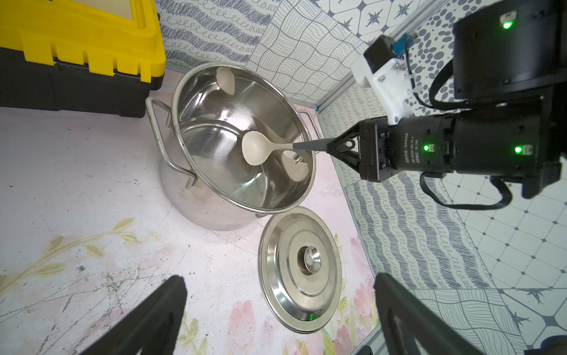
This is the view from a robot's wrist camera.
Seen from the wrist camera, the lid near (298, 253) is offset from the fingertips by 4.5 cm to the right.
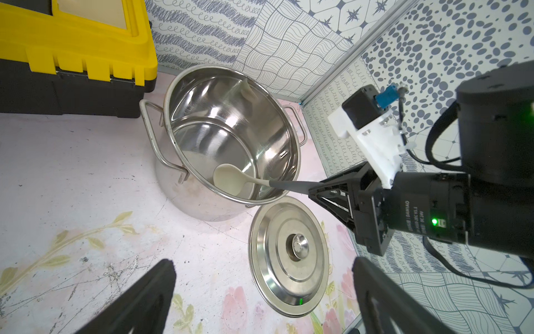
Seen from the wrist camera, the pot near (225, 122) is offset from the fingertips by 10.2 cm to the left.
